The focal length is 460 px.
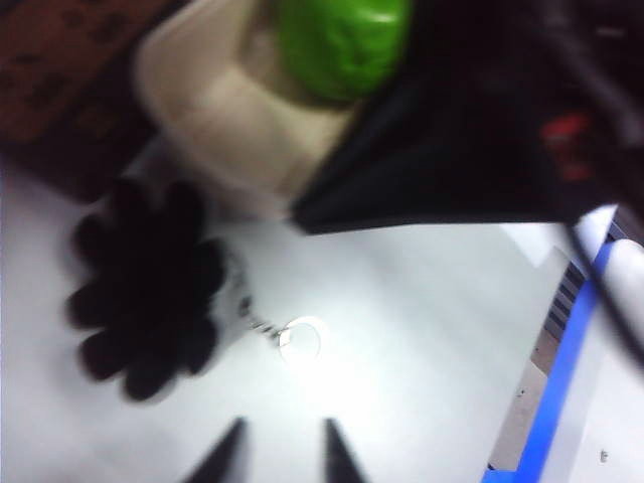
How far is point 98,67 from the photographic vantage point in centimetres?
20.6

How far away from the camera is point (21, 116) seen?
0.189 m

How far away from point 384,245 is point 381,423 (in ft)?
0.341

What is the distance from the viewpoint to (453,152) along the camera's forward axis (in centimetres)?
12.7

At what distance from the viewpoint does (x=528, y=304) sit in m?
0.322

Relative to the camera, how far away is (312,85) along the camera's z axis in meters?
0.263

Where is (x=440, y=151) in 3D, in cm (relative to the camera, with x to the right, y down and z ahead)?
(3.0, -2.5, 12.7)

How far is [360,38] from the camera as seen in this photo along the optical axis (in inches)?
9.18

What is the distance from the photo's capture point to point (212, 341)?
16.0 centimetres

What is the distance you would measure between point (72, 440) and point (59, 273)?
0.237 feet

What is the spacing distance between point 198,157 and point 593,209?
0.449ft

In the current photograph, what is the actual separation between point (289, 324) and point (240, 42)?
16.4 centimetres

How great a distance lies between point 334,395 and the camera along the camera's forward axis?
245 millimetres

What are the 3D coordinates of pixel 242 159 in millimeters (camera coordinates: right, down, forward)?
(-48, -45, 245)

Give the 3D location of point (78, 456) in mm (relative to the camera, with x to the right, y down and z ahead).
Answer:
(-105, 90, 192)

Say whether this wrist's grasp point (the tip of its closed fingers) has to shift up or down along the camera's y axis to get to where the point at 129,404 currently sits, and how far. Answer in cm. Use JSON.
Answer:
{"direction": "down", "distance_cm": 3.4}

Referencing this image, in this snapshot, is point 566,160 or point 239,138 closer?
point 566,160

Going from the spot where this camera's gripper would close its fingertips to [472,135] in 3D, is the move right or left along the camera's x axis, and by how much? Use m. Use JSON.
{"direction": "right", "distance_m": 0.046}

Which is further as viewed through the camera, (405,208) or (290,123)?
(290,123)

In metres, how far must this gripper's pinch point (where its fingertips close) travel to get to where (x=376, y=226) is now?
0.072

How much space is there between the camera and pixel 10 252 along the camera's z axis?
0.663 feet

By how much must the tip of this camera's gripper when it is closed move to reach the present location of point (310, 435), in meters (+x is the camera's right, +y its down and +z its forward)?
(-0.001, 0.060, 0.139)

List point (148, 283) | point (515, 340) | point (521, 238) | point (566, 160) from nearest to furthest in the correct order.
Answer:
point (566, 160) → point (148, 283) → point (515, 340) → point (521, 238)

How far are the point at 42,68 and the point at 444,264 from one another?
0.242 metres

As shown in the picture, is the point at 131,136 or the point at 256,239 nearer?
the point at 131,136

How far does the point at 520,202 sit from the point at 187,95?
17.9cm

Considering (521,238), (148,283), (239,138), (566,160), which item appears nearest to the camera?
(566,160)
